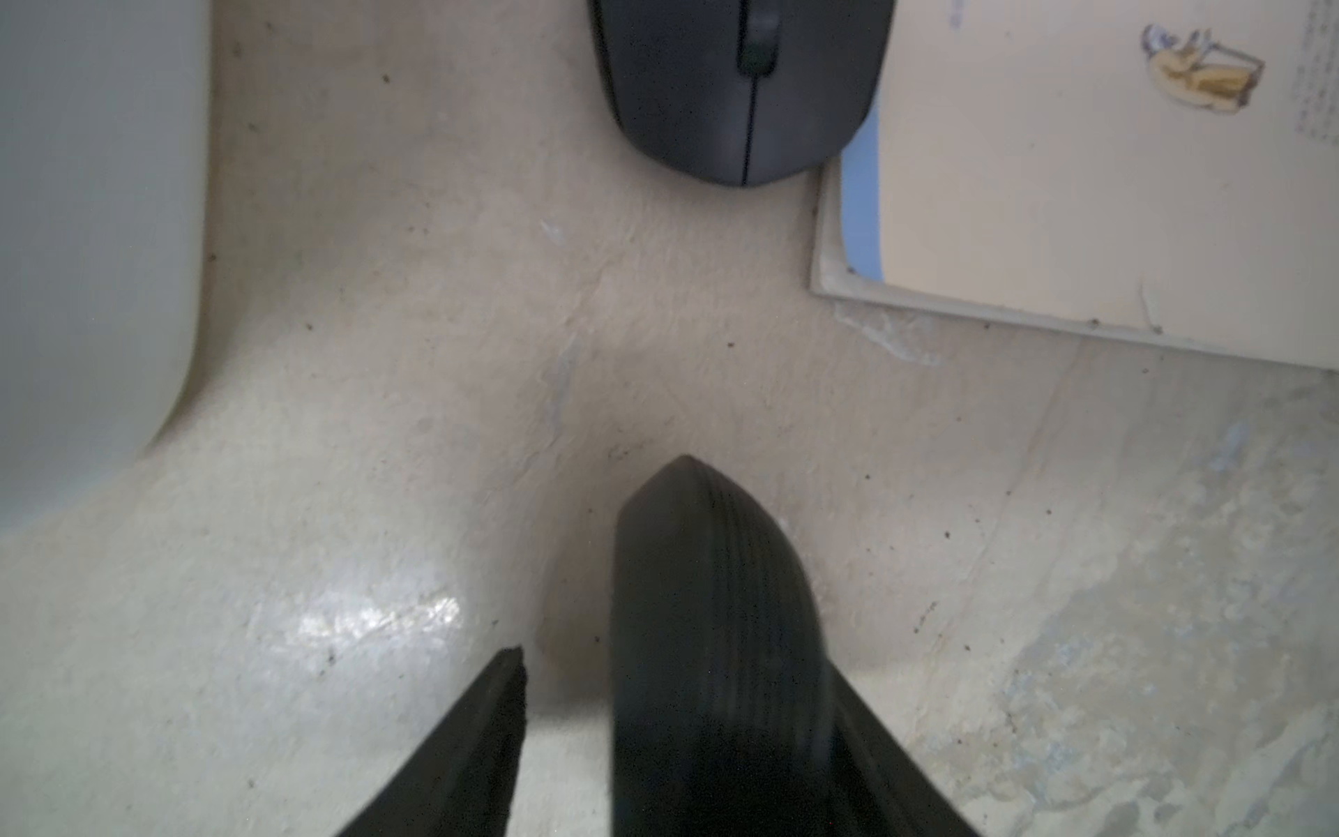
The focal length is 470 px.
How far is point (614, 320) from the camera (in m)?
0.103
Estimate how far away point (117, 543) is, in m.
0.092
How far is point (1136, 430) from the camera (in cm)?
12.9
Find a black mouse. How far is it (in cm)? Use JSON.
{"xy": [741, 85], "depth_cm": 8.3}
